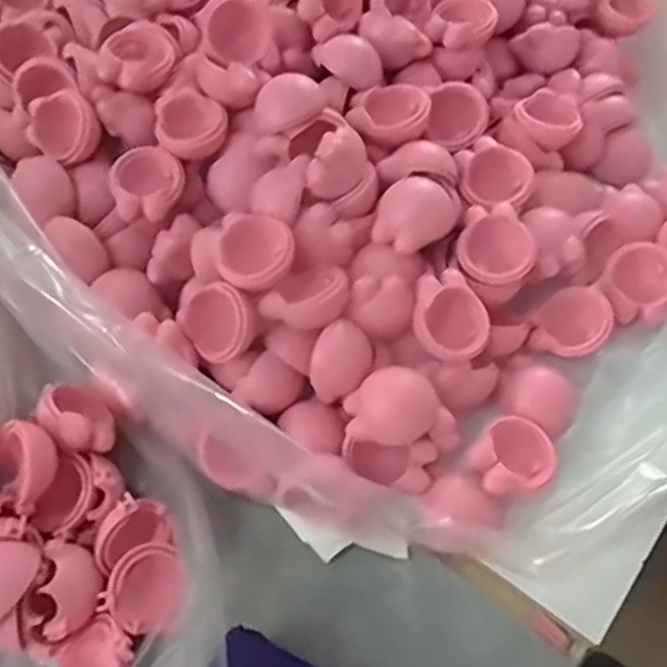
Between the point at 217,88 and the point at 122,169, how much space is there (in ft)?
0.168

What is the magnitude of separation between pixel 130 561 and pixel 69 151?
16.4cm

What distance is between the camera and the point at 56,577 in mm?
220

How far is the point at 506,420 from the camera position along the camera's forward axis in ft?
0.819

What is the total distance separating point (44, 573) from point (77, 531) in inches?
0.92

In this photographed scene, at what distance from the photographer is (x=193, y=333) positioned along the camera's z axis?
9.98 inches

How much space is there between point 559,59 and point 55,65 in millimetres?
233

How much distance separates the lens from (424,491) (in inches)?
9.51

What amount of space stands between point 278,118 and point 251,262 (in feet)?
0.194

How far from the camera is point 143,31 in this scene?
285mm

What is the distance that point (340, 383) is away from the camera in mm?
243

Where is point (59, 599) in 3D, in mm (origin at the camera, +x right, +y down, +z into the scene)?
(-89, 87, 218)

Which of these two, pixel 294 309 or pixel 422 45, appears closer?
pixel 294 309

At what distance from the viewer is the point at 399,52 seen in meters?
0.291

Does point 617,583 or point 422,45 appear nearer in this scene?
point 617,583

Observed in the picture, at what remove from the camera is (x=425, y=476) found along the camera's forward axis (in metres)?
0.241

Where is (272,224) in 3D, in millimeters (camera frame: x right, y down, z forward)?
(-23, -41, 247)

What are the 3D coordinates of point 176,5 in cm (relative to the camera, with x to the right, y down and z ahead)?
(-7.3, -15.3, 30.9)

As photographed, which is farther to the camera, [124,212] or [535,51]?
[535,51]

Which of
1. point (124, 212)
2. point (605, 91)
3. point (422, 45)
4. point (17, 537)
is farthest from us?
point (605, 91)

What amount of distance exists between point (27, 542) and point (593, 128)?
28.9cm

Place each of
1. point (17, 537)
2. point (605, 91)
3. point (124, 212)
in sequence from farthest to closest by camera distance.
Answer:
point (605, 91) > point (124, 212) > point (17, 537)

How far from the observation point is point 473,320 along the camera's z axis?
0.822 feet
